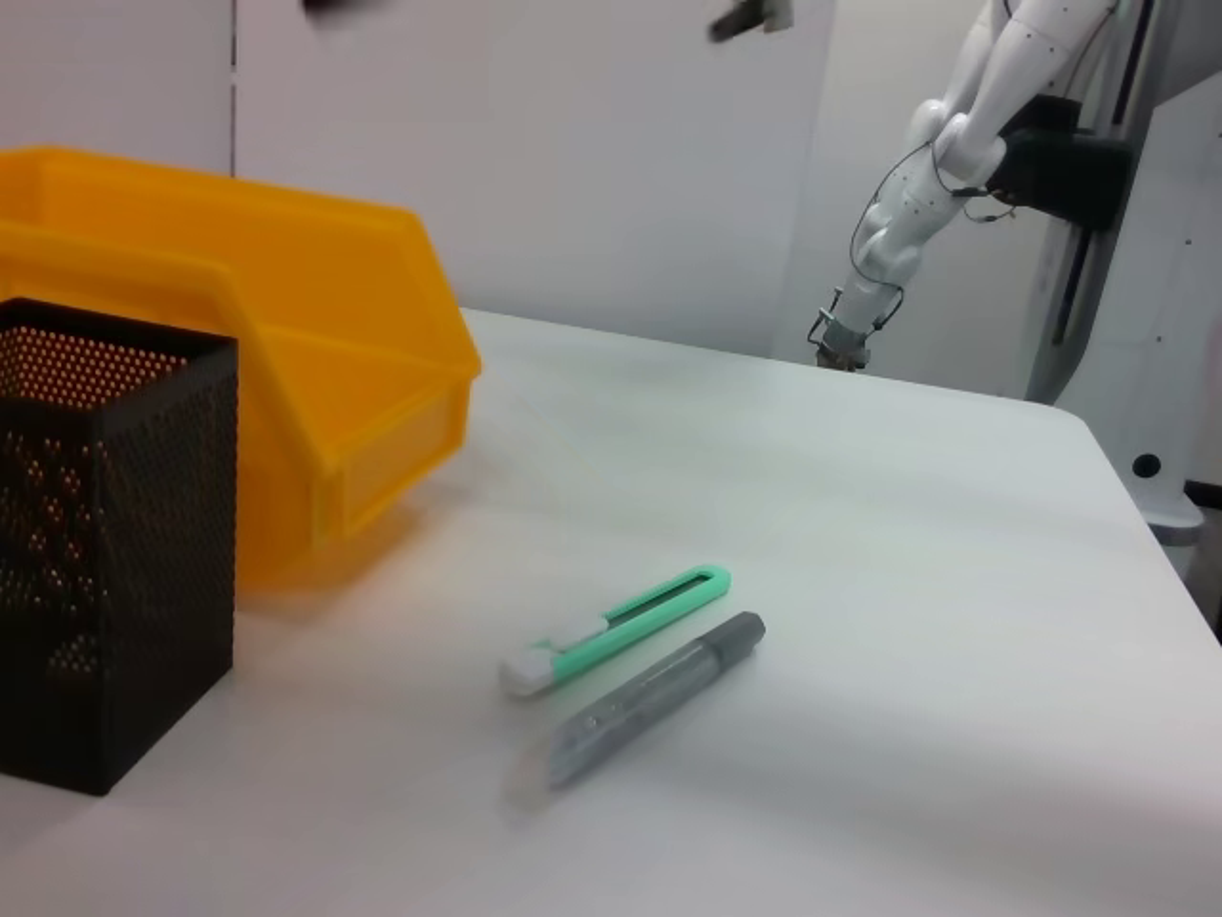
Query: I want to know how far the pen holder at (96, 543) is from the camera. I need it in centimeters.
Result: 28.3
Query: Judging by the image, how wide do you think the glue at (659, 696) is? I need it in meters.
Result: 0.016
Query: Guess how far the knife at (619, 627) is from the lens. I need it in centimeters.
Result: 40.2
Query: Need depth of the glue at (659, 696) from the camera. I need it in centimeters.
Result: 36.8
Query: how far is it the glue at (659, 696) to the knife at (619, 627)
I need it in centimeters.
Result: 4.0
